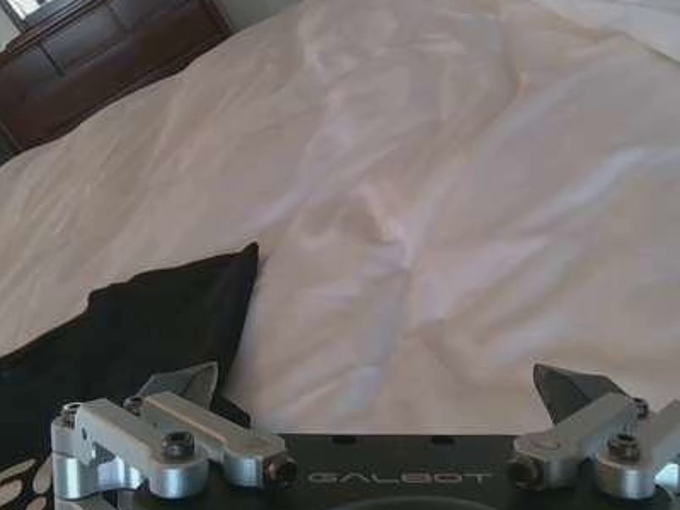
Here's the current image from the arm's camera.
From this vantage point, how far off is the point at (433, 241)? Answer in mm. 445 mm
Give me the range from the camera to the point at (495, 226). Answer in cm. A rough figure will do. 42 cm
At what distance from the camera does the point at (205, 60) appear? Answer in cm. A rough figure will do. 153 cm
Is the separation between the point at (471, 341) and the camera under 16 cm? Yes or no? no
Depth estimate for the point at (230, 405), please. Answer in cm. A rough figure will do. 41 cm
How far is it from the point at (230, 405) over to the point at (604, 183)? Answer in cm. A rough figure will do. 26 cm
